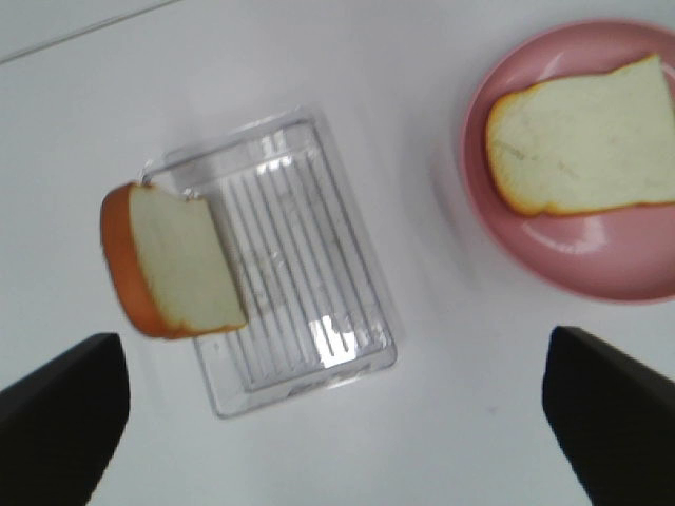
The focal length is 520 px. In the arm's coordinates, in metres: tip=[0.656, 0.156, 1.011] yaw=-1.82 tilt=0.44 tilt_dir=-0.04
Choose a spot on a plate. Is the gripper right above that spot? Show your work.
Plate: pixel (613, 255)
Spot straight below the gripper: (363, 296)
Error right in the picture ≈ 0.181 m
Error up in the picture ≈ 0.034 m
Picture right, in the arm's axes = (cos(yaw), sin(yaw)) = (cos(-1.82), sin(-1.82)) = (-0.247, -0.969)
Picture up, in the arm's axes = (-sin(yaw), cos(yaw)) = (0.969, -0.247)
Move = error right · picture right + error up · picture up = 0.181 · (-0.247, -0.969) + 0.034 · (0.969, -0.247) = (-0.012, -0.184) m
Goal = tip + move = (0.656, 0.156) + (-0.012, -0.184) = (0.644, -0.028) m
Length of the move = √((-0.012)² + (-0.184)²) = 0.184 m
Lined up (within 0.02 m)? 0.184 ≥ 0.02, so no
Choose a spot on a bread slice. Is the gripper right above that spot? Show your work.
Bread slice: pixel (582, 142)
Spot straight below the gripper: (363, 296)
Error right in the picture ≈ 0.155 m
Error up in the picture ≈ 0.113 m
Picture right, in the arm's axes = (cos(yaw), sin(yaw)) = (cos(-1.82), sin(-1.82)) = (-0.247, -0.969)
Picture up, in the arm's axes = (-sin(yaw), cos(yaw)) = (0.969, -0.247)
Move = error right · picture right + error up · picture up = 0.155 · (-0.247, -0.969) + 0.113 · (0.969, -0.247) = (0.071, -0.178) m
Goal = tip + move = (0.656, 0.156) + (0.071, -0.178) = (0.727, -0.022) m
Length of the move = √(0.071² + (-0.178)²) = 0.192 m
Lined up (within 0.02 m)? 0.192 ≥ 0.02, so no
